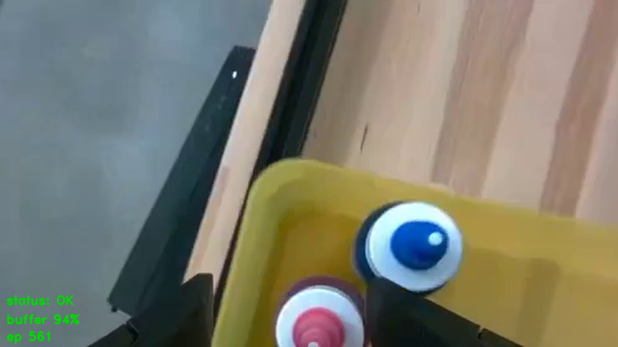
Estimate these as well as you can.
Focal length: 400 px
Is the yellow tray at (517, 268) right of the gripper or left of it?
right
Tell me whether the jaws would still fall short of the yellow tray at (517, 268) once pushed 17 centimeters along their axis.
no
